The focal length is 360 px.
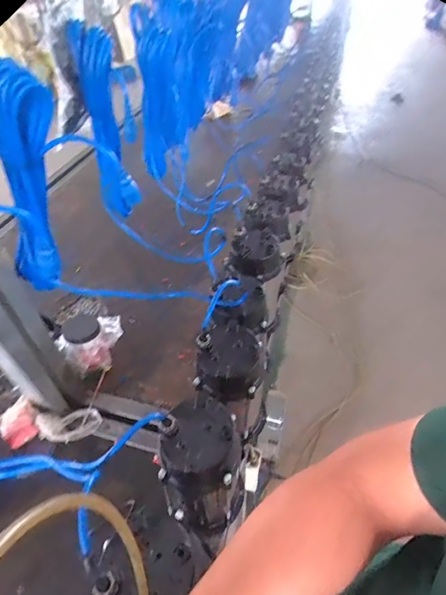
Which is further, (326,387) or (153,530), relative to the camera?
(326,387)

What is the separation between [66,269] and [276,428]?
3.225 feet

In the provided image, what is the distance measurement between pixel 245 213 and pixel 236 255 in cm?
14.2

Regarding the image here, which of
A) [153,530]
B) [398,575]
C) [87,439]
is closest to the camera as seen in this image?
[398,575]

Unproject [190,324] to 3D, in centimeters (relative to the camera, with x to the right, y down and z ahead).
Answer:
(-9.3, 7.8, 102.0)

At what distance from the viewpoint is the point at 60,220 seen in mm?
1095

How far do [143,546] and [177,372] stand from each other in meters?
0.488

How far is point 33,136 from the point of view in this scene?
49.2 centimetres

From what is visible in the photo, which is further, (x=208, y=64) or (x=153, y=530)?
(x=208, y=64)

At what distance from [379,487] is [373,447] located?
0.111 feet

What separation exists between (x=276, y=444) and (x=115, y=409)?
81.8 cm

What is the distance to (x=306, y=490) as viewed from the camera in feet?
1.145

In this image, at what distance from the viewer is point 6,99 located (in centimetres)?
44.4

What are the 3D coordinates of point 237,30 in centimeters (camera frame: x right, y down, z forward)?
(5.9, -107.9, 144.7)

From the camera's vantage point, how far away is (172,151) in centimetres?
101.0

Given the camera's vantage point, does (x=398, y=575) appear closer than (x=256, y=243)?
Yes

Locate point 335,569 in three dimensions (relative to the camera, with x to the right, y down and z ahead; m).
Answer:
(0.102, 0.246, 0.325)

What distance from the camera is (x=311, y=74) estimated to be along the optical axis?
181.6 cm

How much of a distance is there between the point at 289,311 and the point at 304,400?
19.82 inches

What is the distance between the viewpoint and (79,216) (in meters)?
1.097

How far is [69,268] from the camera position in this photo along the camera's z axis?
1141 mm

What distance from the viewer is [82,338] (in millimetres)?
835

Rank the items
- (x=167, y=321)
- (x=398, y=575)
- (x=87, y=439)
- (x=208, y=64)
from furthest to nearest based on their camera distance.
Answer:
(x=208, y=64), (x=167, y=321), (x=87, y=439), (x=398, y=575)
